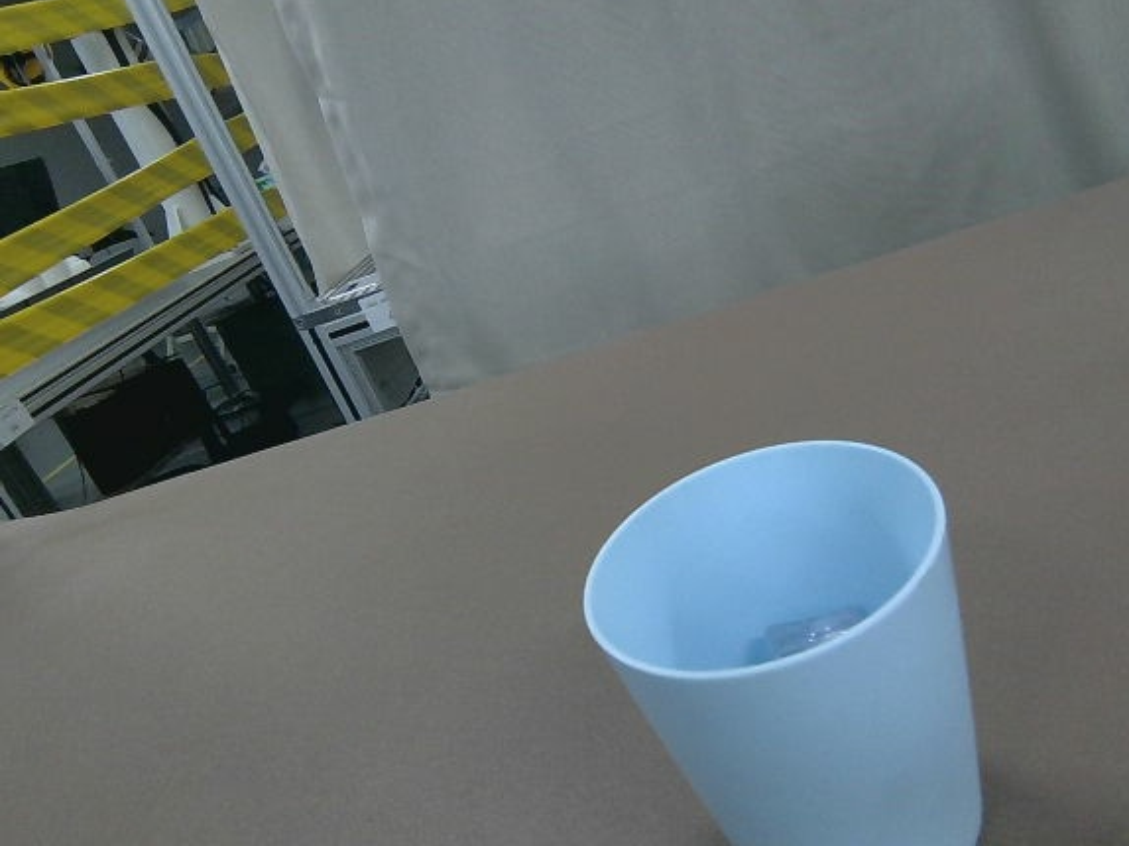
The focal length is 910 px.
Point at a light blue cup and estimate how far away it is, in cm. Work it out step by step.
Pixel: (836, 742)
Opposite edges: (620, 677), (960, 634)
Apparent size = √((960 - 620)² + (677 - 634)²) = 343 px
Real size ≈ 6.6 cm
Distance from the camera = focal length × real size / apparent size = 910 × 6.6 / 343 = 17.5 cm
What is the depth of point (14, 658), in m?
0.483
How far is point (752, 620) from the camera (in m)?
0.233
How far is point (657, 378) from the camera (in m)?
0.516
